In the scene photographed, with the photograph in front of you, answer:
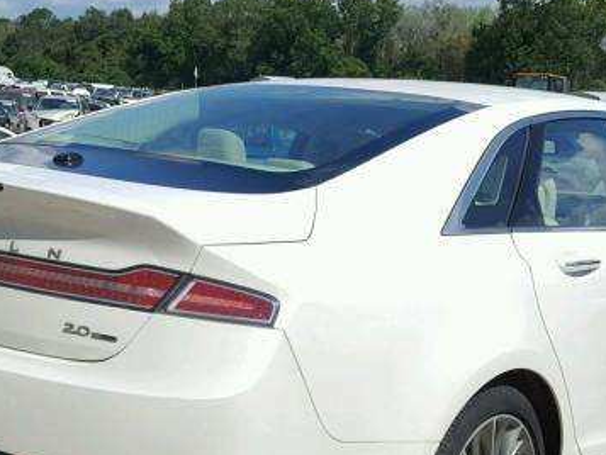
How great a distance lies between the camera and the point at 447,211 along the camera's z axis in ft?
11.0

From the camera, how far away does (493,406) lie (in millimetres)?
3311

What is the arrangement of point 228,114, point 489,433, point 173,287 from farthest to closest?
point 228,114, point 489,433, point 173,287

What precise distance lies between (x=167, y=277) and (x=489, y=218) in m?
1.18

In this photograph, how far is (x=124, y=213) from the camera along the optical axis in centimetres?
282

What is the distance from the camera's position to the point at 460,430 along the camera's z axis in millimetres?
3188

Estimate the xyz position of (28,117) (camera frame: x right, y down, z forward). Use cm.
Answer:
(-848, -337, 3536)

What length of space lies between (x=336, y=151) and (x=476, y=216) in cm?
47

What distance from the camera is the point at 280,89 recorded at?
14.4 ft

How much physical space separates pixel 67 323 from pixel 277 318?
534 millimetres

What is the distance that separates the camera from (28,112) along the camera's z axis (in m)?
37.6

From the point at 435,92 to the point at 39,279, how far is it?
1783 millimetres

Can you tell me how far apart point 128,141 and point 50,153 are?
0.30 meters

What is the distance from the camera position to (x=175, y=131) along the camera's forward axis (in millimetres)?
3861

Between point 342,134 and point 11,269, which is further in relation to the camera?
point 342,134

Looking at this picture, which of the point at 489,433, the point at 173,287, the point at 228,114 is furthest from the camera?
the point at 228,114

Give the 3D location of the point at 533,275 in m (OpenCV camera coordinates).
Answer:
(0.72, 0.15, 3.53)

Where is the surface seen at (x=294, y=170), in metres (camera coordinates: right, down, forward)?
(-0.02, -0.16, 3.30)

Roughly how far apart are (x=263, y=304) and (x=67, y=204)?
0.58 m

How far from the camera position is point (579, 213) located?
13.1 ft

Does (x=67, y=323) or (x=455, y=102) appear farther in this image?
(x=455, y=102)

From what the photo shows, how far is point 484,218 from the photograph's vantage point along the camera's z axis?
3.50 meters

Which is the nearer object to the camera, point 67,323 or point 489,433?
point 67,323
